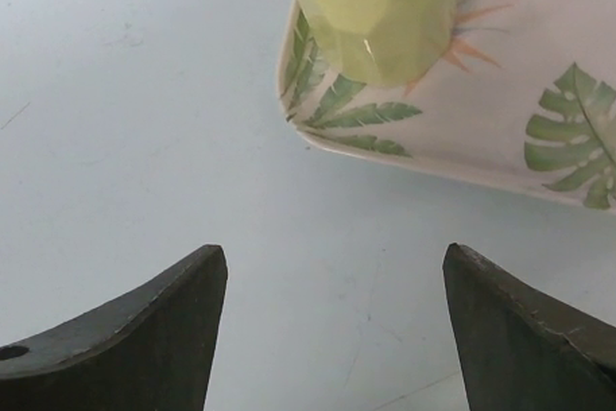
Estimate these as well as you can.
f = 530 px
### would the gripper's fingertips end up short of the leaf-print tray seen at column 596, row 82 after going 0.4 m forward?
No

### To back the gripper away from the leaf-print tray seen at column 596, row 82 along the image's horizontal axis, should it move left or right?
Left

